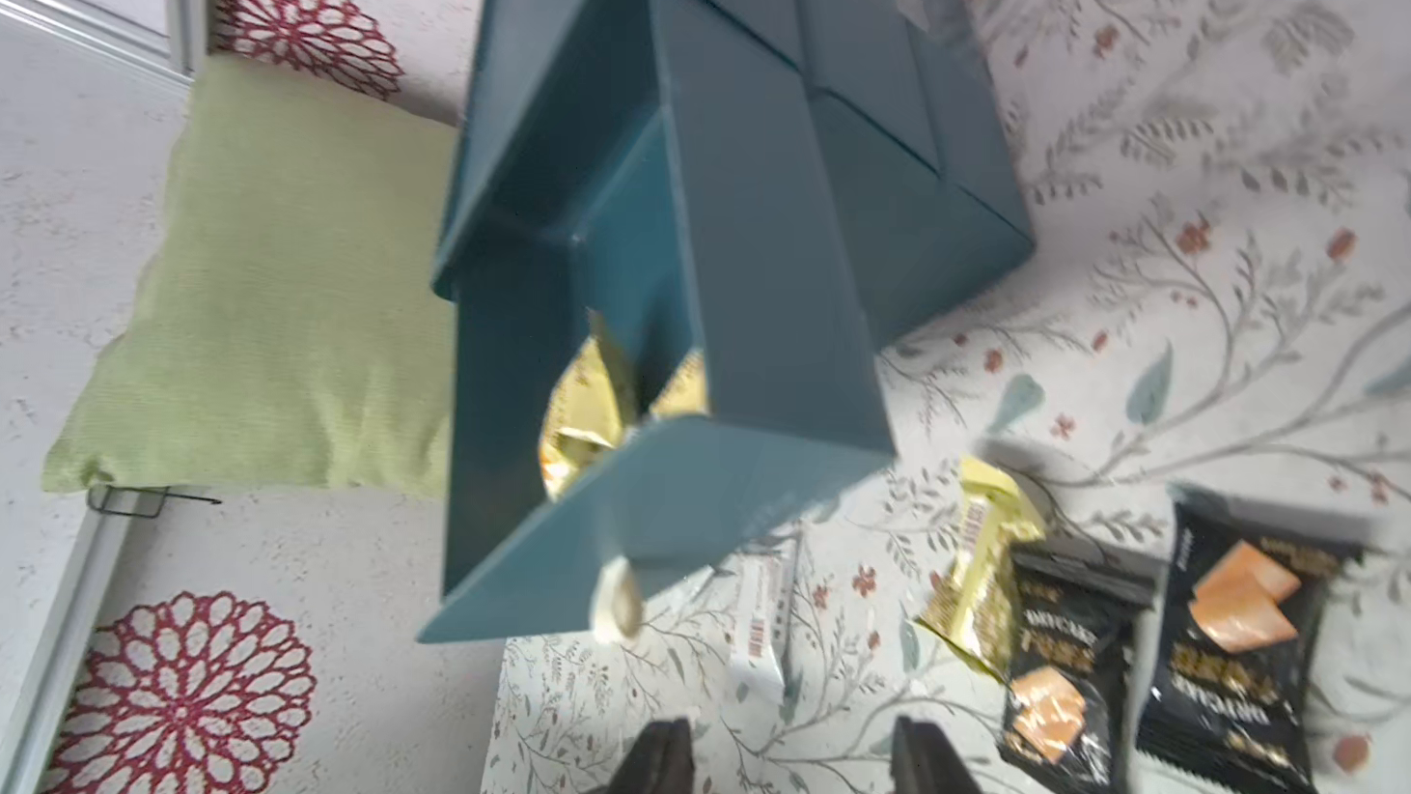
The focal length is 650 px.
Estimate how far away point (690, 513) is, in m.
0.167
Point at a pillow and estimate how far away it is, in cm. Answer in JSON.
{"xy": [278, 370], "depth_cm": 55.9}
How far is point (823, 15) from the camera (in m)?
0.243
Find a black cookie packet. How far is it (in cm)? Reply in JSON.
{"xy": [1250, 576], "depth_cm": 21.1}
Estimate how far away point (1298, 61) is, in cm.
24.7
